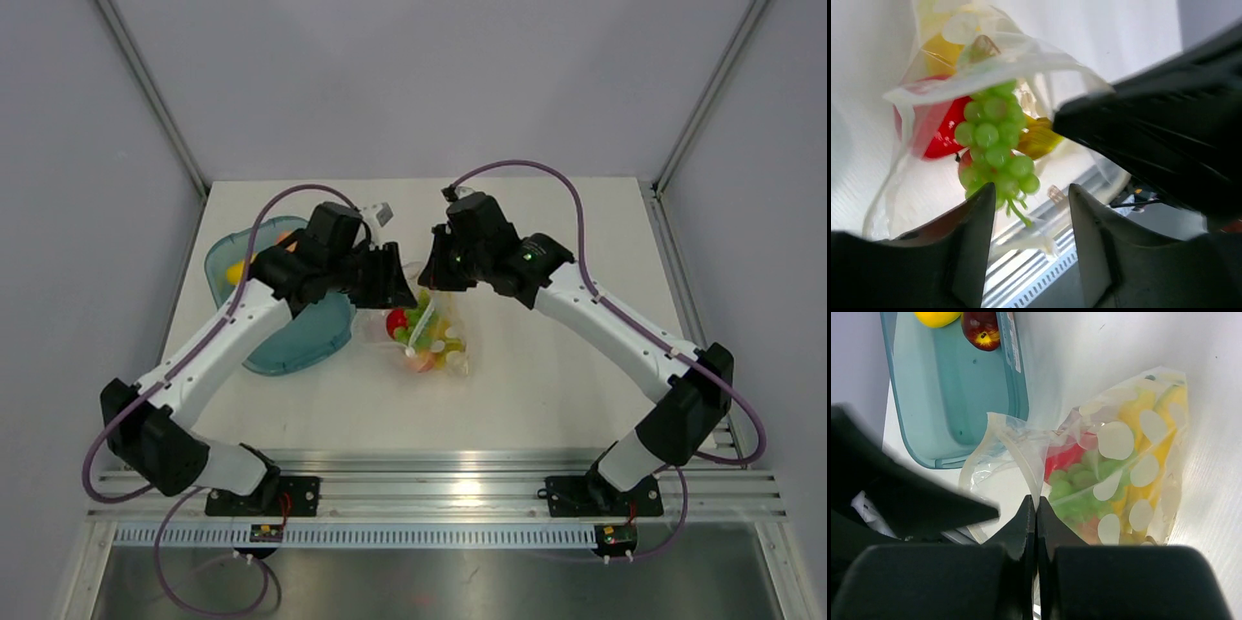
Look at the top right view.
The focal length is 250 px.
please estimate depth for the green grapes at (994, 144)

Maybe 17.1 cm.

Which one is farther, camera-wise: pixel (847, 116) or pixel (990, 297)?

The more distant is pixel (990, 297).

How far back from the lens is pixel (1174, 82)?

Maybe 9.3 cm.

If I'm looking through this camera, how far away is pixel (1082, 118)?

11.5 cm.

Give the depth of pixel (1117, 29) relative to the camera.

Estimated at 46.1 cm.

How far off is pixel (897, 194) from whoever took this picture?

The camera is 31.3 cm from pixel (897, 194).

